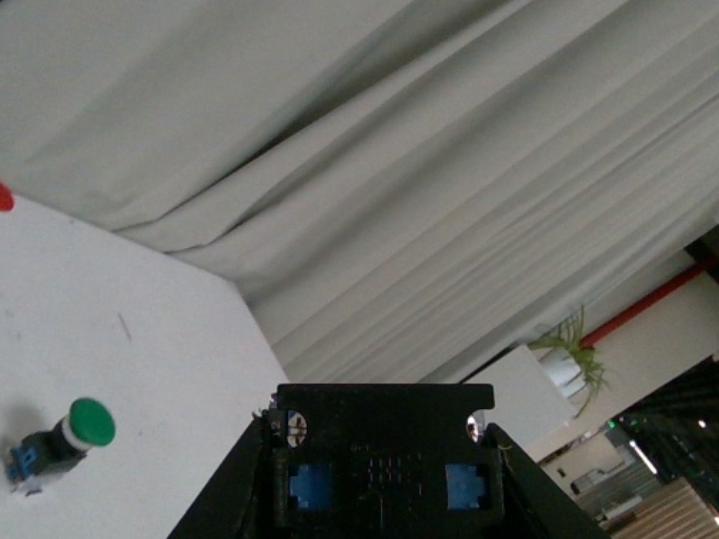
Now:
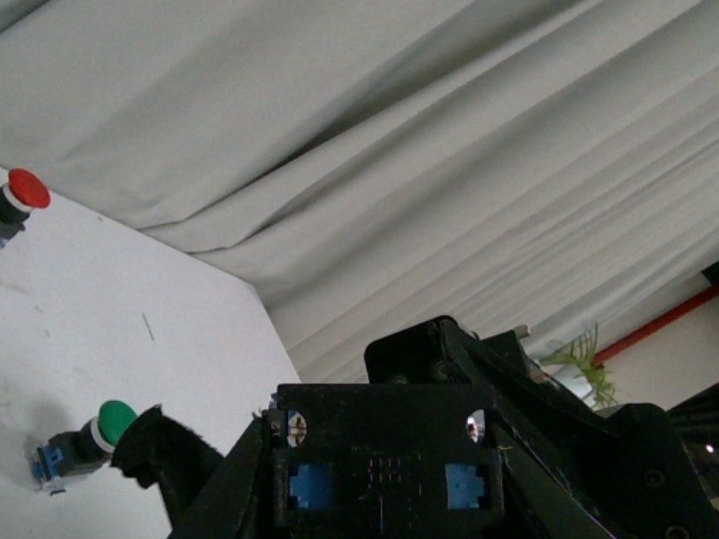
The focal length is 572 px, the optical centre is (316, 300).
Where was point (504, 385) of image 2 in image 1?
moved
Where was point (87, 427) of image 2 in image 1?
[59, 425]
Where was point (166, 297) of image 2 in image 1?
[143, 297]
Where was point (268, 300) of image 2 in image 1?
[250, 296]
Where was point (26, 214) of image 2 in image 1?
out of view
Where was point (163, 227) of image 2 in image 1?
[136, 227]
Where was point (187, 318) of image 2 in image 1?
[166, 317]
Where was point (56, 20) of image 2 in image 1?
[9, 21]
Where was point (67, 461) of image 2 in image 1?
[41, 461]
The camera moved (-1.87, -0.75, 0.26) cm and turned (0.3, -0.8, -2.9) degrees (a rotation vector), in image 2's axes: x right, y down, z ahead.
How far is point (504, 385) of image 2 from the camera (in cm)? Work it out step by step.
Same point in image 1: it moved, so can't triangulate
Depth: about 16.6 cm
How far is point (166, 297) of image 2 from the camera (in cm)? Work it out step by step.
Same point in image 1: (143, 297)
Lens distortion: small
Without the rotation = (143, 297) rotated by (-0.3, 0.8, 2.9) degrees = (152, 291)
Disparity in x = 152 - 166 = -14 px
Pixels from centre = 152 - 316 = -164 px
Depth = (focal length * move right - pixels from centre * move ahead) / disparity = (572 * (-1.87) - (-164) * 0.26) / (-14) = (-1069.64 - (-42.64)) / (-14) = -1027 / (-14) = 73.4 cm
